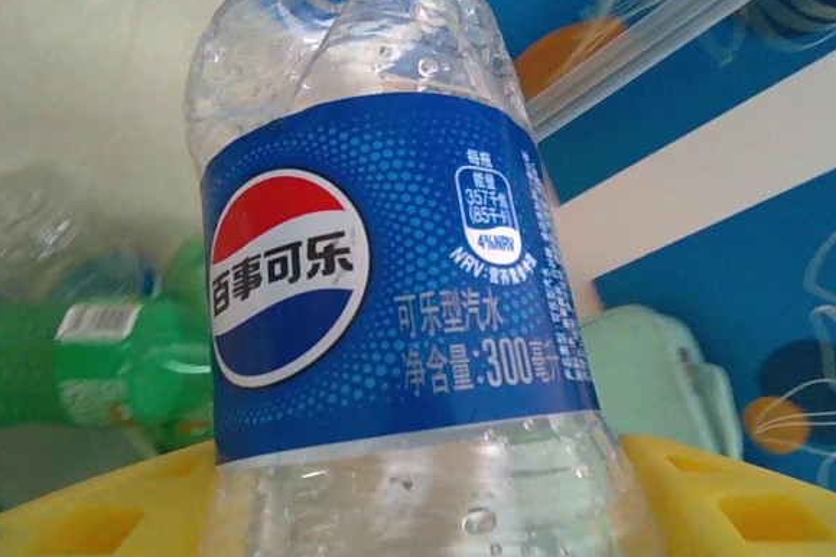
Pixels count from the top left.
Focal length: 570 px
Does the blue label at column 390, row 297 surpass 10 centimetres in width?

no

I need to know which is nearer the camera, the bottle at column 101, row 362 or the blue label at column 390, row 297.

the blue label

